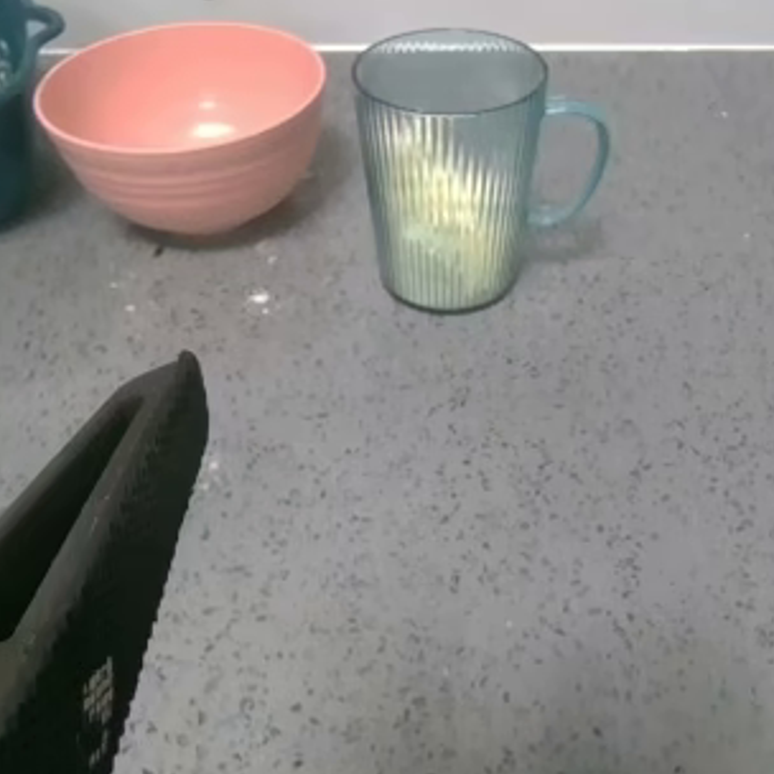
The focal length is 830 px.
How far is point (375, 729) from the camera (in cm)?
26.7
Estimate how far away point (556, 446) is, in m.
0.350
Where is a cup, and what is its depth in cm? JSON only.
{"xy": [454, 166], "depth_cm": 34.8}
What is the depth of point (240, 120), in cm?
49.7
